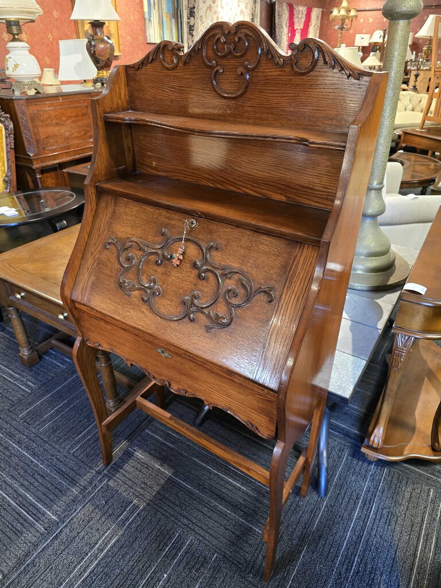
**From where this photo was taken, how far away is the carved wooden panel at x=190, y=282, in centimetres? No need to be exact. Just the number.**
152

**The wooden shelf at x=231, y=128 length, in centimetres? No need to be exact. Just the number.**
65

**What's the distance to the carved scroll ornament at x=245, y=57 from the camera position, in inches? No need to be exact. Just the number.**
55

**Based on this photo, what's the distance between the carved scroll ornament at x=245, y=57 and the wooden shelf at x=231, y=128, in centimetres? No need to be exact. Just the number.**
19

